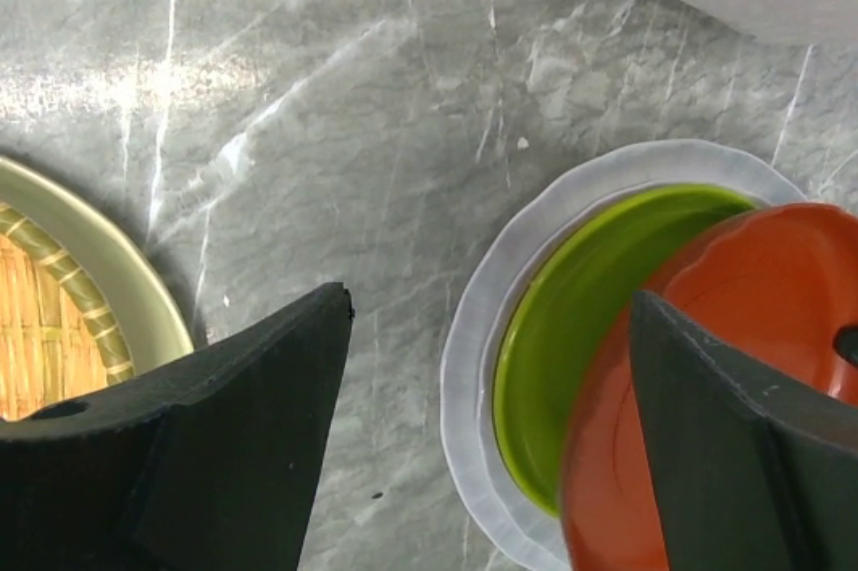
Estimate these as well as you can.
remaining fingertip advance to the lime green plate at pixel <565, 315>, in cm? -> 3.9 centimetres.
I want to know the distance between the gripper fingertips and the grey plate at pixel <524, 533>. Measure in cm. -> 16.0 centimetres.
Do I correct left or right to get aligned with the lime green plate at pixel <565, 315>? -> Right.
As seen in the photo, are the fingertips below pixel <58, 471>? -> No.
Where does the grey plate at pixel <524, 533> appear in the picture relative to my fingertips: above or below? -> Below.
